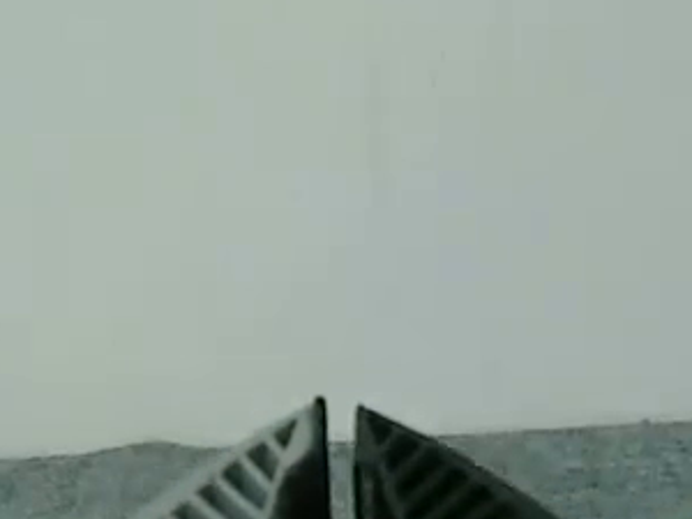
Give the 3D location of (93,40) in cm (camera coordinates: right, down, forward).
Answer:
(-9.6, -8.3, 40.4)

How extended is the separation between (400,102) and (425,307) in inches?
3.90

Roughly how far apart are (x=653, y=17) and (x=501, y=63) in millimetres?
60

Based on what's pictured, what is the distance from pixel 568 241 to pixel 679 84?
0.080 meters

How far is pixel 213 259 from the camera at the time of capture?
0.452 metres

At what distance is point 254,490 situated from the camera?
110 millimetres

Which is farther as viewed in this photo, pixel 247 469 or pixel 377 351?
pixel 377 351

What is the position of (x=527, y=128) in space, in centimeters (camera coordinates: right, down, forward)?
(7.2, -5.2, 41.2)

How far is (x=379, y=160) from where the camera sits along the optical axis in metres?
0.423

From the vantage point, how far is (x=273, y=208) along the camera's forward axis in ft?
1.434

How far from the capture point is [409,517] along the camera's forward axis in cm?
10.8

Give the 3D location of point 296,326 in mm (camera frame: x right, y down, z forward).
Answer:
(-22, 30, 467)

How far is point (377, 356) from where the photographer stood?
1.564 ft

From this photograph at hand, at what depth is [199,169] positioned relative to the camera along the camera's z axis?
16.93 inches

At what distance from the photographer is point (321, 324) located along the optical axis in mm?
466

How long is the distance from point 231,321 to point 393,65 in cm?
13.9

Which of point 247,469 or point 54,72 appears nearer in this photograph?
point 247,469

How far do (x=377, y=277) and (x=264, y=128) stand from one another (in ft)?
0.275

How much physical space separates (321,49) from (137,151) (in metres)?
0.088

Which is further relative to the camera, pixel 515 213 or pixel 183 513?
pixel 515 213

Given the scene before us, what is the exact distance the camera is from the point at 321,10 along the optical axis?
0.391m
